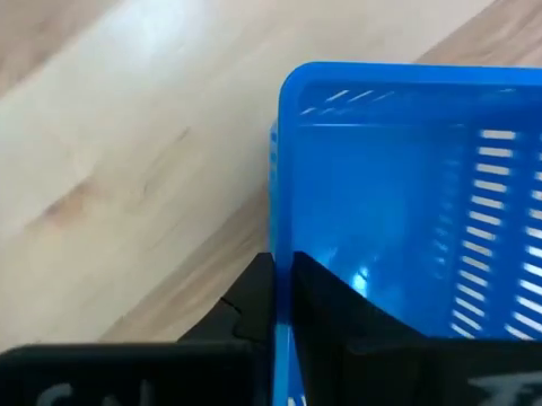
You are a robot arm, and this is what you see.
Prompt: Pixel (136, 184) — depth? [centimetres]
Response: I'd say 15 centimetres.

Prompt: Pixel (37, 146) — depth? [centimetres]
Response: I'd say 14 centimetres.

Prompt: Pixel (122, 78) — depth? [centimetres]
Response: I'd say 14 centimetres.

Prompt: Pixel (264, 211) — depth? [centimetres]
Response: I'd say 16 centimetres.

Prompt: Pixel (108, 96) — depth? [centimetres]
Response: I'd say 14 centimetres.

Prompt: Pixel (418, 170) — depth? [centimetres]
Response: I'd say 17 centimetres.

